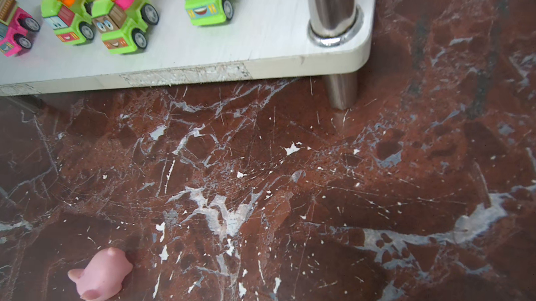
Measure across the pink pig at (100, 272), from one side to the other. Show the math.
Real size: about 3.4 cm
Opposite edges: (92, 259), (115, 294)
Size in the image = sqrt((115 - 92)^2 + (294 - 259)^2) = 42 px
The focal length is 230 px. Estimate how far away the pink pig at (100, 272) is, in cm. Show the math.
Distance = focal length * real size / size in the image = 230 * 3.4 / 42 = 18.6 cm
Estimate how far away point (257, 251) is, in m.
0.17
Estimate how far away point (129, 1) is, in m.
0.17
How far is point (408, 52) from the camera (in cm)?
18.1
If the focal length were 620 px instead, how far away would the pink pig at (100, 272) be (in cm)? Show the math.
Distance = focal length * real size / size in the image = 620 * 3.4 / 42 = 50.2 cm
